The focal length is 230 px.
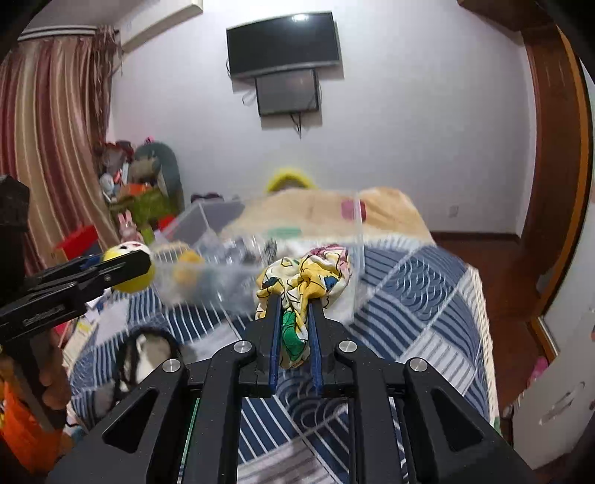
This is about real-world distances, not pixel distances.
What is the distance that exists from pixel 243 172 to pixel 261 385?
5.502 ft

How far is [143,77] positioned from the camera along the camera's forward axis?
1.232 meters

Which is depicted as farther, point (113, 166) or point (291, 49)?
point (113, 166)

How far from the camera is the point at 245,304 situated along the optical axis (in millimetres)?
232

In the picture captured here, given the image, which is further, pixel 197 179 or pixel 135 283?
pixel 197 179

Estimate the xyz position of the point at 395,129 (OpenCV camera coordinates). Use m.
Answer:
(0.682, -0.776, 1.258)

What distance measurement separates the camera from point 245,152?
1.515 m

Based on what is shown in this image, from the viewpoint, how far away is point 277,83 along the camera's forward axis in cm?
117.8

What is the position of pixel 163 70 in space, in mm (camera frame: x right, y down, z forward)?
(-1018, -1408, 1205)

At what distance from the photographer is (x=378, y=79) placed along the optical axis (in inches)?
43.56

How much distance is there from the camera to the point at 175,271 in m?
0.224

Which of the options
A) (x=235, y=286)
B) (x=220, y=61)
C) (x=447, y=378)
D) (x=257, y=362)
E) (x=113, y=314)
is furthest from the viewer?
(x=220, y=61)

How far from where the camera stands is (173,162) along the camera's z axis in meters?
1.530

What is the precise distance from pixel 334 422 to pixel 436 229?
1.810 metres

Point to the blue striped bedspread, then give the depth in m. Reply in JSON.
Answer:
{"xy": [409, 298], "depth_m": 0.211}

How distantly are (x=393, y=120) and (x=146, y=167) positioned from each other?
5.964ft

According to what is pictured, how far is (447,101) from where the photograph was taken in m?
1.052

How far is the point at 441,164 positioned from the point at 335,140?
77.9 centimetres
